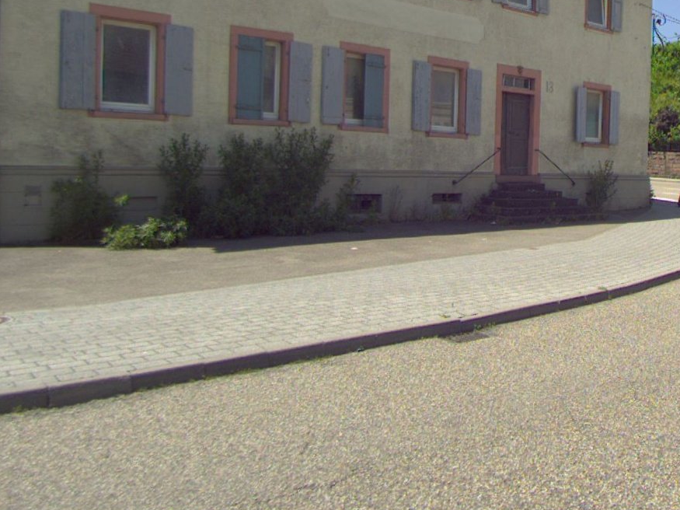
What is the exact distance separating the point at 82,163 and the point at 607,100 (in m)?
14.1

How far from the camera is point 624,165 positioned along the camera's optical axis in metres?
21.6

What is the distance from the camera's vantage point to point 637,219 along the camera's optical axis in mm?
17343

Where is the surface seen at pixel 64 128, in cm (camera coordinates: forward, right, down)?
(1328, -427, -197)

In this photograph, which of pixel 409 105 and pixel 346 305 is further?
pixel 409 105

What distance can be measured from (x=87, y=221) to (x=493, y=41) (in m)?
10.1

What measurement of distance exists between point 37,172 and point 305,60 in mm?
5139

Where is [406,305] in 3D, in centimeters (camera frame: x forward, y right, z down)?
(759, 67, 48)

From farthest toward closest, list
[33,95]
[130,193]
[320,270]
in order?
[130,193], [33,95], [320,270]

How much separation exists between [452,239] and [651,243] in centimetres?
345

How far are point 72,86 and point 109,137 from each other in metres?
0.94

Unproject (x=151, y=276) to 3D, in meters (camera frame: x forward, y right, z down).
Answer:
(9.84, -2.17, 0.22)

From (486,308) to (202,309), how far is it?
2683 mm

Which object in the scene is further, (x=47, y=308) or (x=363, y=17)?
(x=363, y=17)

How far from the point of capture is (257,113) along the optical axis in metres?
15.0

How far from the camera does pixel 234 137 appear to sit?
1455 cm

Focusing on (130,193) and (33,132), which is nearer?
(33,132)

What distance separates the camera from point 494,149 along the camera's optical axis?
18544 mm

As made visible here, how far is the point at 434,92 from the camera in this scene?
17.6 metres

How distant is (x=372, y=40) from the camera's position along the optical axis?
53.2 ft

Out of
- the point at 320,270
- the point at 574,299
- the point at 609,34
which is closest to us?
the point at 574,299

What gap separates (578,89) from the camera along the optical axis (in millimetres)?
19891

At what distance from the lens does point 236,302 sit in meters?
8.04
